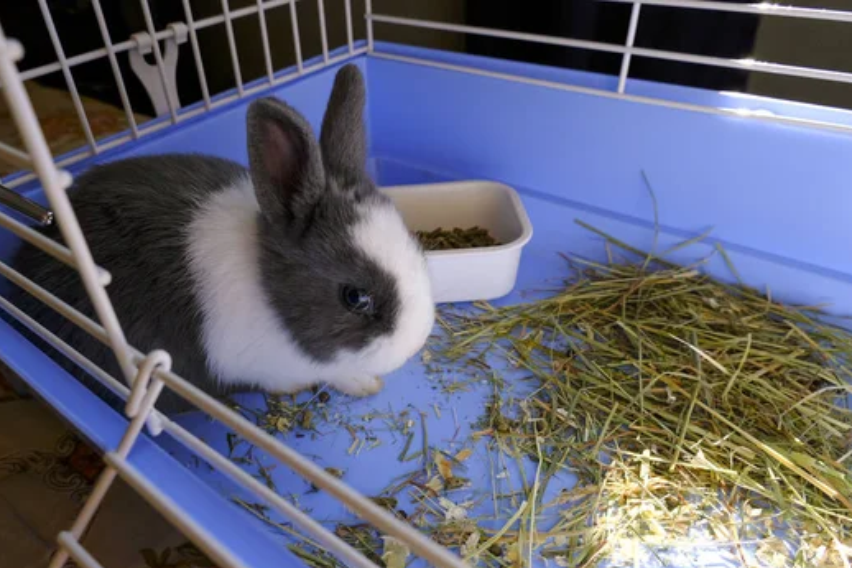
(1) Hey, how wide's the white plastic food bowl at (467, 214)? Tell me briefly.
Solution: Looks like 0.084 m.
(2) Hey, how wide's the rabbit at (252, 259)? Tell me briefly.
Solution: Looks like 0.131 m.
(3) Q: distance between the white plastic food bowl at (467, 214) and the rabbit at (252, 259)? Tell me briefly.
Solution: That's roughly 0.198 m.
